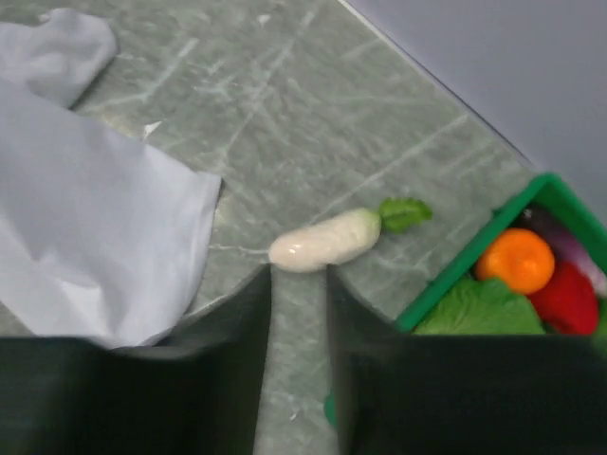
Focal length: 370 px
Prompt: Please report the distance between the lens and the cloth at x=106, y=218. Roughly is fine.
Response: 41 cm.

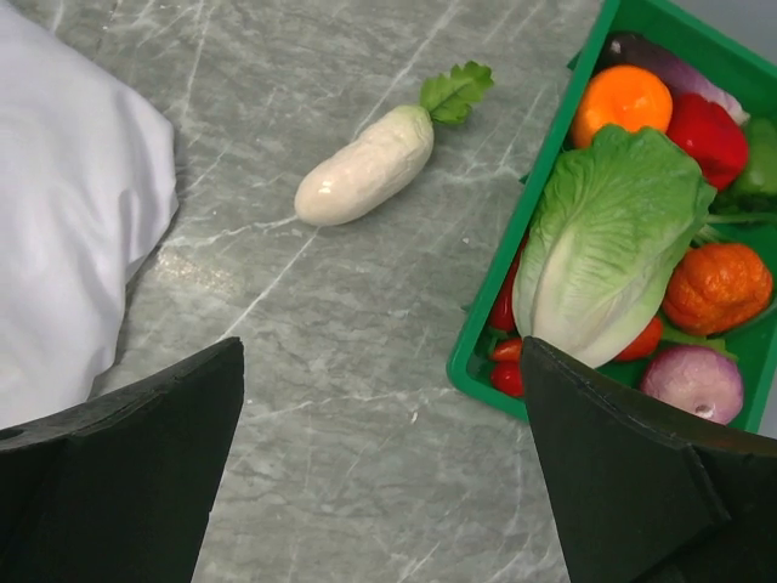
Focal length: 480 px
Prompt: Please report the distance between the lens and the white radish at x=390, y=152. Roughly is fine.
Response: 35 cm.

